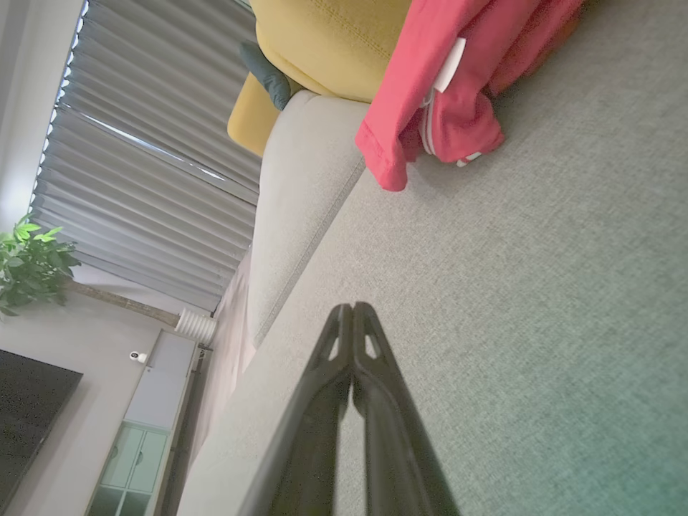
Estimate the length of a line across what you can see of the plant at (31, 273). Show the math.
True size ≈ 69.0 cm
Edge pixels: (9, 232), (47, 302)
Apparent size = sqrt((47 - 9)^2 + (302 - 232)^2) = 80 px
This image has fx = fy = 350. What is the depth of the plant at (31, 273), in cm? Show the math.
Distance = focal length * true size / apparent size = 350 * 69.0 / 80 = 301.9 cm
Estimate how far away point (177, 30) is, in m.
3.04
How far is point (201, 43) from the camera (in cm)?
312.0
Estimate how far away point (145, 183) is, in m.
3.60
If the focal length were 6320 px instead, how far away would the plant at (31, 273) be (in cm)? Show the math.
Distance = focal length * true size / apparent size = 6320 * 69.0 / 80 = 5451.0 cm
